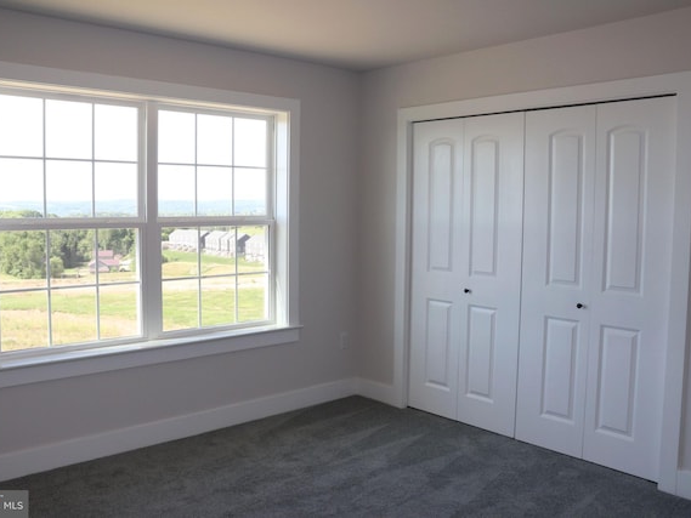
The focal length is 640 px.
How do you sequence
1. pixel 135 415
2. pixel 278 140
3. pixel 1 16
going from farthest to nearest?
1. pixel 278 140
2. pixel 135 415
3. pixel 1 16

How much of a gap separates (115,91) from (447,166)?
2.23 m

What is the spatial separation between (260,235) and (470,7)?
2.17 m

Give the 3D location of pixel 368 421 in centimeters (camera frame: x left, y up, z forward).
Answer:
(-16, -115, 454)

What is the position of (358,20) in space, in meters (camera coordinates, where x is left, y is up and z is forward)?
(-0.07, 1.33, 3.59)

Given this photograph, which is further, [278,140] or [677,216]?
[278,140]

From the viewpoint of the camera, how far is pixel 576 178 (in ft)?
12.7

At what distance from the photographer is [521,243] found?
415 centimetres

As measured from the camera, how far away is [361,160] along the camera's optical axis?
5089mm

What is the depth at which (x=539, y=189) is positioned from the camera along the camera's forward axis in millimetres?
4048

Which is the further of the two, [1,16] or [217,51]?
[217,51]

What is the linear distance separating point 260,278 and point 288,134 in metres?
1.07

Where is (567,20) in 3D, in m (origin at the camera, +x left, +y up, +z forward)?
(-1.23, 1.32, 3.58)

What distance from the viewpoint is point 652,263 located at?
358cm

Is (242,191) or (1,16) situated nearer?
(1,16)

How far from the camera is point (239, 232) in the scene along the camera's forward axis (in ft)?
15.0

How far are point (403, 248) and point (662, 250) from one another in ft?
5.88

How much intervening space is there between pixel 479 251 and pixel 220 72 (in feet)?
6.90

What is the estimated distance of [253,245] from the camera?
466 cm

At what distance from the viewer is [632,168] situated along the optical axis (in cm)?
364

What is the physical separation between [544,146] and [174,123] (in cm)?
236

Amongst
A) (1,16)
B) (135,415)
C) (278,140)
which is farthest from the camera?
(278,140)

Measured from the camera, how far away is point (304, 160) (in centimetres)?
474
